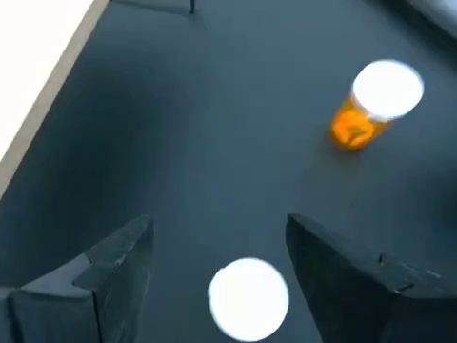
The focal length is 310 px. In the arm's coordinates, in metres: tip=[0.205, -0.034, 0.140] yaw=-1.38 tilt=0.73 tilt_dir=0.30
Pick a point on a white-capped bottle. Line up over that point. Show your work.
White-capped bottle: at (248, 297)
Going straight down, the gripper lands at: (219, 260)
Error right in the image ≈ 0.016 m
Error up in the image ≈ -0.027 m
Image right, in the arm's axes = (cos(yaw), sin(yaw)) = (cos(-1.38), sin(-1.38)) = (0.190, -0.982)
Image up, in the arm's axes = (-sin(yaw), cos(yaw)) = (0.982, 0.190)
Move = error right × image right + error up × image up = 0.016 × (0.190, -0.982) + (-0.027) × (0.982, 0.190) = (-0.023, -0.021) m
New position = tip + move = (0.205, -0.034) + (-0.023, -0.021) = (0.182, -0.055) m
Length of the move = √((-0.023)² + (-0.021)²) = 0.031 m
Lined up before moving (within 0.02 m)? 0.031 ≥ 0.02, so no
